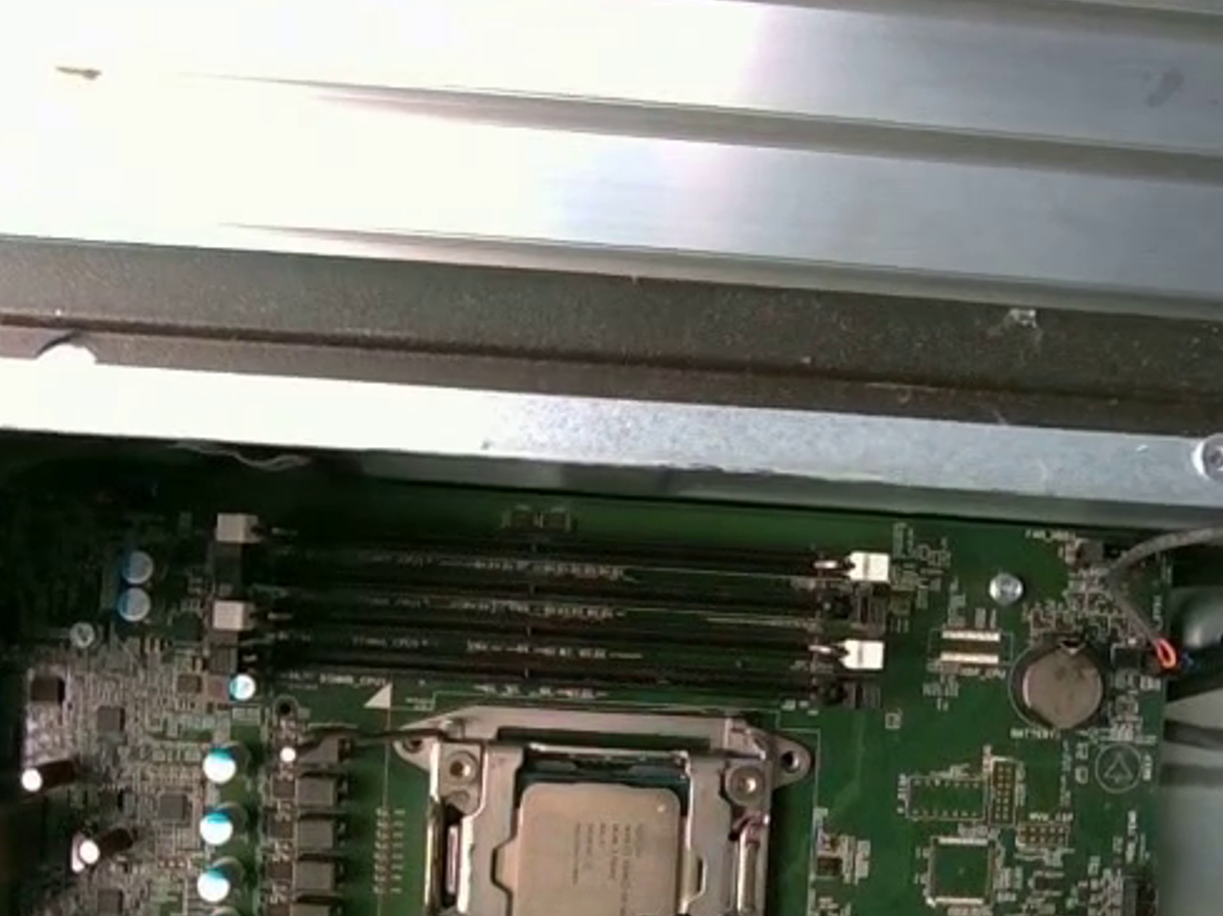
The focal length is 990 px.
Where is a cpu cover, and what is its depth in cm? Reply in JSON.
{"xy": [461, 847], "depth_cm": 24.0}
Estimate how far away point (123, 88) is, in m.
0.26
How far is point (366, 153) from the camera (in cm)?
26.6
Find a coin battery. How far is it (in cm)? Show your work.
Pixel: (1061, 689)
Endpoints: (1009, 684), (1106, 684)
Size in pixels = 1106 - 1009 = 97 px
True size ≈ 2.4 cm
Depth = focal length × true size / size in pixels = 990 × 2.4 / 97 = 24.5 cm
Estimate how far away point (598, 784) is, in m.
0.24
